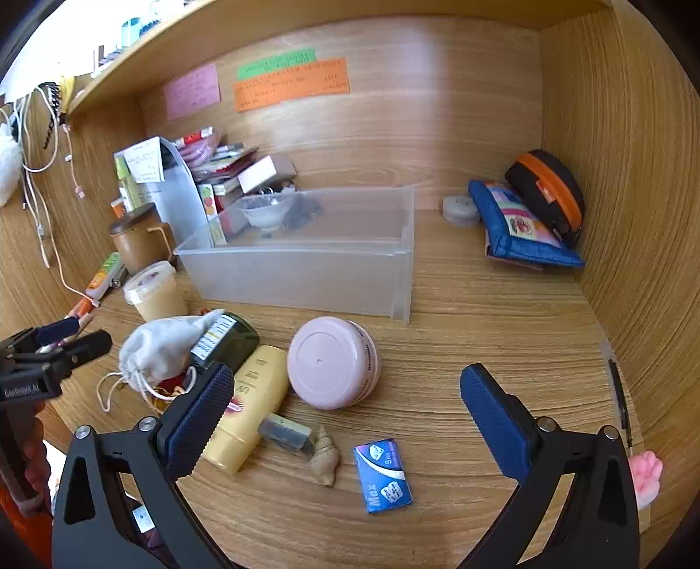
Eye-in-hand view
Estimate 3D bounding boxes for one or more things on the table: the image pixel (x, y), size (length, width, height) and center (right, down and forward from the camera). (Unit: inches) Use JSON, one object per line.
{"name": "pink round jar", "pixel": [333, 363], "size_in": [2.4, 1.8, 2.3], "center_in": [-0.5, 2.4, 6.8]}

